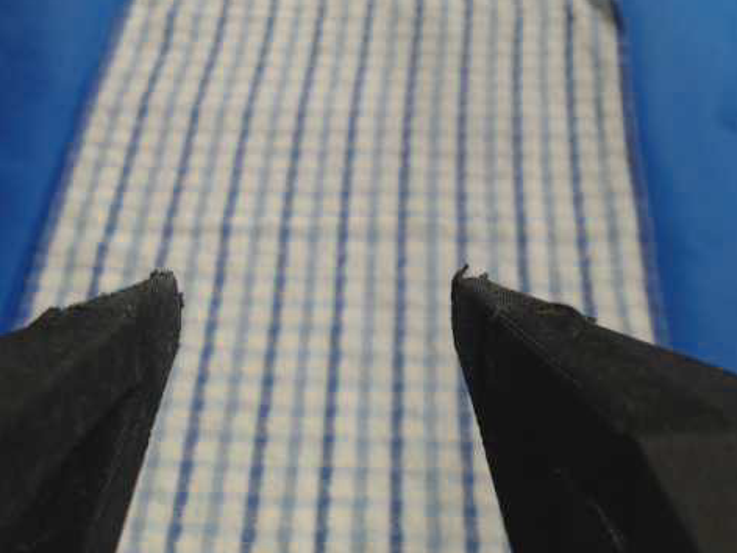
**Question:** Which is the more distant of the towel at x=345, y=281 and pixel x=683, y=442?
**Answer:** Farther: the towel at x=345, y=281

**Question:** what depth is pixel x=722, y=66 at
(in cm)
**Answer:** That's 53.1 cm.

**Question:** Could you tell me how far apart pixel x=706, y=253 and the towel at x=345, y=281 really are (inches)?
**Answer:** It comes to 6.3 in.

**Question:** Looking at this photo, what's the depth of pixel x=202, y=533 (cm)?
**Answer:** Roughly 35.8 cm.

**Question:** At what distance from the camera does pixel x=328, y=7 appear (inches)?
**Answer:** 21.8 in, roughly.

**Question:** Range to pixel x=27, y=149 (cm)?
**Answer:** I'd estimate 47.2 cm.

